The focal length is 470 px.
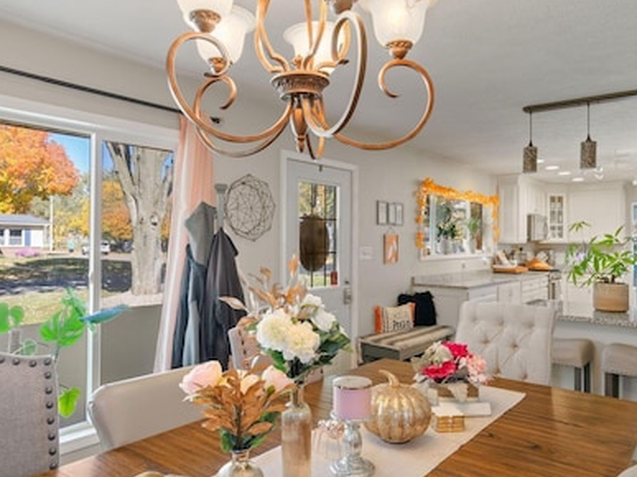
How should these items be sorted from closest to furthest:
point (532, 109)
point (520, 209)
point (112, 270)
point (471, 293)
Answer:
point (112, 270) → point (532, 109) → point (471, 293) → point (520, 209)

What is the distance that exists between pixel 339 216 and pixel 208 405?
3.29m

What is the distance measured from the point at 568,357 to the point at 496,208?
14.1ft

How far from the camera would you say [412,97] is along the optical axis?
336 cm

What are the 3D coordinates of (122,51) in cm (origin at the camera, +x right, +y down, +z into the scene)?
(-104, -99, 256)

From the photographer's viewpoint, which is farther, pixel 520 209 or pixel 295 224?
pixel 520 209

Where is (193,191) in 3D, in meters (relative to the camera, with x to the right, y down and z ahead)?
(-0.76, -0.28, 2.86)

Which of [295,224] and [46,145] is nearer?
[46,145]

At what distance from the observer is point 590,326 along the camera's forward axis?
298cm

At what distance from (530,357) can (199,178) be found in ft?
6.80

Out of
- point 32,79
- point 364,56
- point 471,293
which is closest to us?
point 364,56

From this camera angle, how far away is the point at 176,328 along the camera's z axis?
2.72m

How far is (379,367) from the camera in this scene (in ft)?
7.59

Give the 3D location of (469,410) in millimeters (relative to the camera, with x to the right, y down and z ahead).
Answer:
(531, 607, 1645)

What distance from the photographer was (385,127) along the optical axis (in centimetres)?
428

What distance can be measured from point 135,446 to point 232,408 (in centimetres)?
64

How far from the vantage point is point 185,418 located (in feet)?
5.16

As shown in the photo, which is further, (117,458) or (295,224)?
(295,224)

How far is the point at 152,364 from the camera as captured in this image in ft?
9.62

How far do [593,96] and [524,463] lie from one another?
295 cm

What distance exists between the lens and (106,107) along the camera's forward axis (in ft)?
8.43

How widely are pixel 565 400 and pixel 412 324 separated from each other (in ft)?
9.39

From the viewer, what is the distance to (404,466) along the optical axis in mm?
1240
